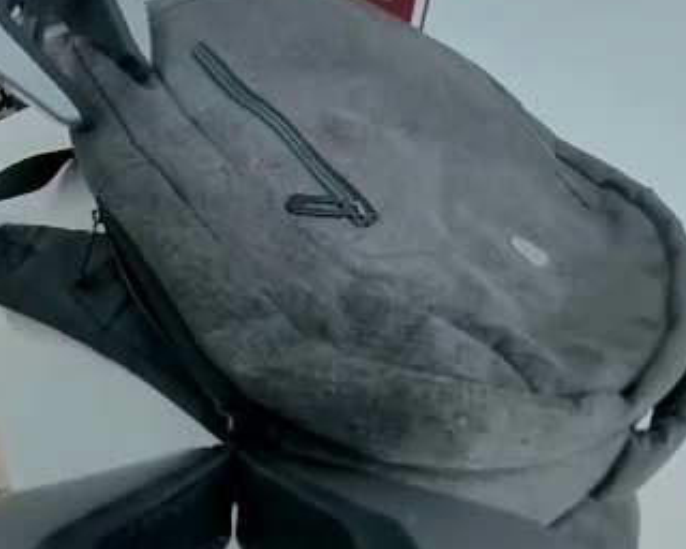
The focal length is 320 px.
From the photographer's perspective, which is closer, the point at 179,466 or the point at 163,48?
the point at 179,466

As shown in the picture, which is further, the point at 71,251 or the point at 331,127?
the point at 331,127

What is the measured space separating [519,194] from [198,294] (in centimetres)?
20.3

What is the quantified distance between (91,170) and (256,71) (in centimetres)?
11.7

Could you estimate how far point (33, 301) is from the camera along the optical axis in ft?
0.38

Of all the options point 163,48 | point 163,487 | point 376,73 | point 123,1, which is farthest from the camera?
point 376,73

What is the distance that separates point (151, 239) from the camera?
0.12 meters

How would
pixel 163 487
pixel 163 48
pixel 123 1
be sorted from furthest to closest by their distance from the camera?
pixel 163 48 > pixel 123 1 > pixel 163 487

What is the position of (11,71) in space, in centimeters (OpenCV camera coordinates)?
(-14.9, -10.4, 8.7)

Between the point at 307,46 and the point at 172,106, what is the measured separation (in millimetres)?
101

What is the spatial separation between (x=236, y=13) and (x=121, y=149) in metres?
0.13

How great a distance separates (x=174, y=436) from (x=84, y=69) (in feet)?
0.74

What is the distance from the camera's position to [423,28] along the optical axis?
0.45m

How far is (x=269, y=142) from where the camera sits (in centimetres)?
16.6

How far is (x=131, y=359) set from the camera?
0.12 metres

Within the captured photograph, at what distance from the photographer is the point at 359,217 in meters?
0.17

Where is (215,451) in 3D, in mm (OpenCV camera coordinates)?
(-37, 57, 89)

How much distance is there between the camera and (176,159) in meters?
0.14

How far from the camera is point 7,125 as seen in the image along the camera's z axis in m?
0.21

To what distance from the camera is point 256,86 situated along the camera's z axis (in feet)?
0.58

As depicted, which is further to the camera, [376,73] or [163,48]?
[376,73]

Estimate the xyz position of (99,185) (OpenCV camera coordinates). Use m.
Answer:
(-0.119, -0.048, 0.129)

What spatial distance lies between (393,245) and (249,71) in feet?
0.45
